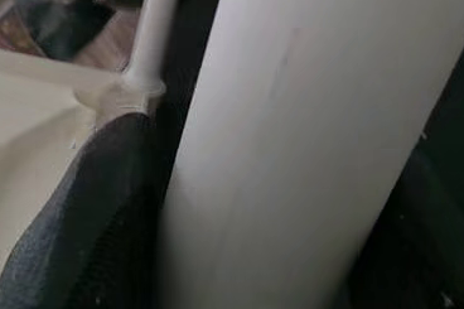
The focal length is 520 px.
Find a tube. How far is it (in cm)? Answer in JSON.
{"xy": [336, 75], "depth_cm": 5.9}
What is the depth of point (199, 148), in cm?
6.9
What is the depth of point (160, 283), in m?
0.075
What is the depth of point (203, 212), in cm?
6.9
